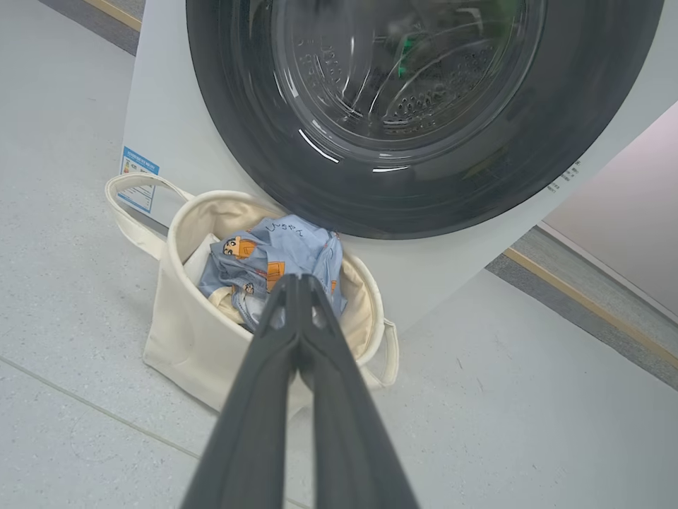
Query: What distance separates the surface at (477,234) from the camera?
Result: 53.4 cm
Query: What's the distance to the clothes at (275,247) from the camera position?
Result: 47.0 cm
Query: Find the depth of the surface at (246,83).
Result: 44.1 cm
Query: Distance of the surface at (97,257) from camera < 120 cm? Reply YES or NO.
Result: YES
